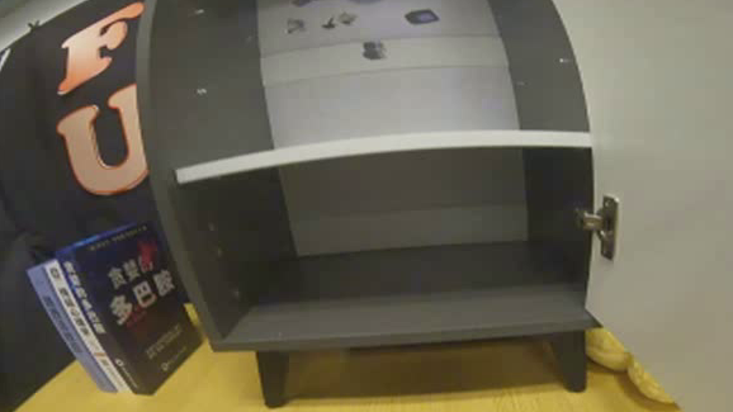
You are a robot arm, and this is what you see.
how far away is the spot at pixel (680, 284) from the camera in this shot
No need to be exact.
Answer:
19cm
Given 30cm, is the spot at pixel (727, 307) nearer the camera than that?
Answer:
yes
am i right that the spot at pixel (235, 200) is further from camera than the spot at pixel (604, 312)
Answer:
yes
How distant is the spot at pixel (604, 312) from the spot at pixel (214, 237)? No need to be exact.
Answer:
36cm
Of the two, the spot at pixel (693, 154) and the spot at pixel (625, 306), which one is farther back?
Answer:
the spot at pixel (625, 306)
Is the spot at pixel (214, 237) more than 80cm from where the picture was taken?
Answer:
no
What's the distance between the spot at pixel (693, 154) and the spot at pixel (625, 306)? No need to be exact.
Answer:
15cm
